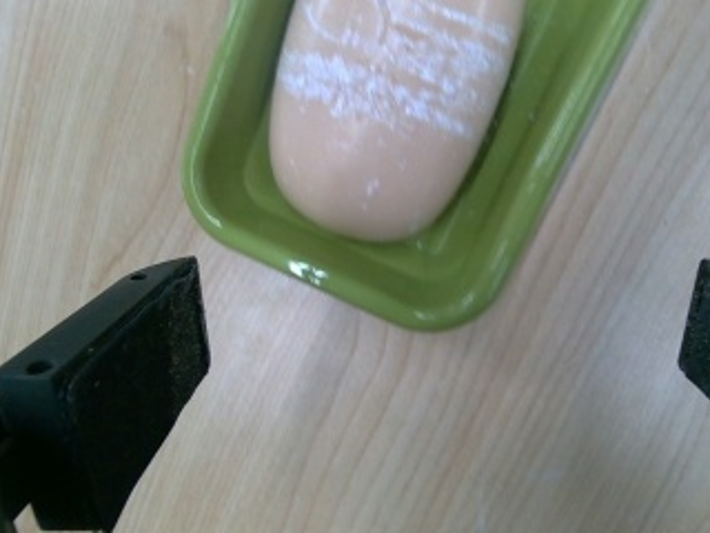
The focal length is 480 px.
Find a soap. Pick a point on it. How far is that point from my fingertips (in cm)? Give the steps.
Where the fingertips would meet: at (435, 275), depth: about 11.2 cm
Soap: at (389, 112), depth: about 11.8 cm
Forward = object depth - fingertip depth = 11.8 - 11.2 = 0.6 cm
Right of the fingertips: about -1.1 cm
Down from the fingertips: about -4.0 cm
Straight-line distance = sqrt(forward^2 + right^2 + down^2) = sqrt(0.6^2 + (-1.1)^2 + (-4.0)^2) = 4.2 cm
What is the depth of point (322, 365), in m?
0.17
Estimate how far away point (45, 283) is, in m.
0.18
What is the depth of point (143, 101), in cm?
16.5
